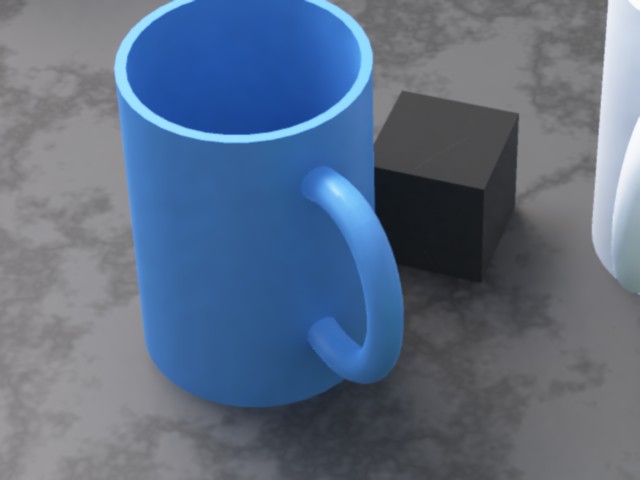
<question>Compare the depth of the spot at pixel (50, 36) and the cube at (445, 183). Which is farther?
A: the cube at (445, 183)
B: the spot at pixel (50, 36)</question>
<answer>B</answer>
<question>Estimate depth: the mug at (257, 201).
A: 58.5 inches
B: 23.2 inches
C: 36.8 inches</question>
<answer>B</answer>
<question>Could you tell me how far apart the cube at (445, 183) and the mug at (257, 201) really are?
A: 8.5 inches
B: 3.4 inches
C: 5.4 inches</question>
<answer>B</answer>
<question>how far away is the spot at pixel (497, 179) from the camera in this shot
A: 4.1 inches
B: 26.3 inches
C: 14.2 inches
D: 7.6 inches</question>
<answer>B</answer>
